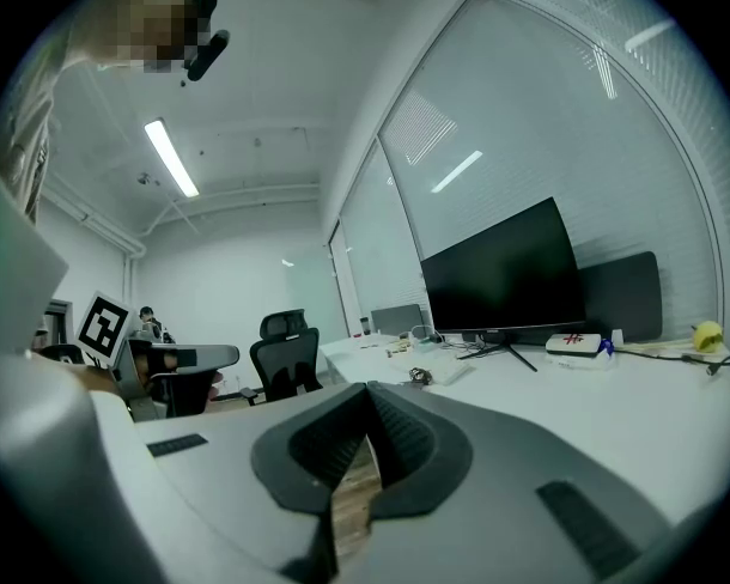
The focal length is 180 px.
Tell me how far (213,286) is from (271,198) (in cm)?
196.9

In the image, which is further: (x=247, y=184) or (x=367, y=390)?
(x=247, y=184)

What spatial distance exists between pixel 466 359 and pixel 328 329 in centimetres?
274.2

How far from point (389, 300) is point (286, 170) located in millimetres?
3047

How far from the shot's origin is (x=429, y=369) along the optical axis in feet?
2.020

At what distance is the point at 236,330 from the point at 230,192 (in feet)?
8.222

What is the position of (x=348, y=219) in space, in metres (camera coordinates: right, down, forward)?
(-0.202, -0.907, 2.173)

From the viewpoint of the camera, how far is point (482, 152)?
587mm

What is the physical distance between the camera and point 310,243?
326.8 cm

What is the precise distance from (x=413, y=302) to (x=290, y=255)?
2653 millimetres

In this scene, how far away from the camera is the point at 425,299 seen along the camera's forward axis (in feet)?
3.707

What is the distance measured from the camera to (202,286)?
8.690ft

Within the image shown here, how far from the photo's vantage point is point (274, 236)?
10.222ft

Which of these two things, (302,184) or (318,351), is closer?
(318,351)

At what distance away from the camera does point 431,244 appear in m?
1.011

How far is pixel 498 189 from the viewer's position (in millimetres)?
582

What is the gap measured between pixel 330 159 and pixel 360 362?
277.9cm

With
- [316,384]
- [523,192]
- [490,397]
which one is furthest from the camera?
[316,384]

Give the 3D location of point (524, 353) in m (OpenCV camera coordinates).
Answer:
(0.567, 0.217, 0.498)

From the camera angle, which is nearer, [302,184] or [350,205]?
[350,205]

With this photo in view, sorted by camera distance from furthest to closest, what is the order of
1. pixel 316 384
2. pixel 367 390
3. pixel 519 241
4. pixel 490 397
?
pixel 316 384
pixel 519 241
pixel 490 397
pixel 367 390

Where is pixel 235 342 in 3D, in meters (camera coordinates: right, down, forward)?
(-2.262, 0.878, 2.701)

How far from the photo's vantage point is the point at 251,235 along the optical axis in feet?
9.865
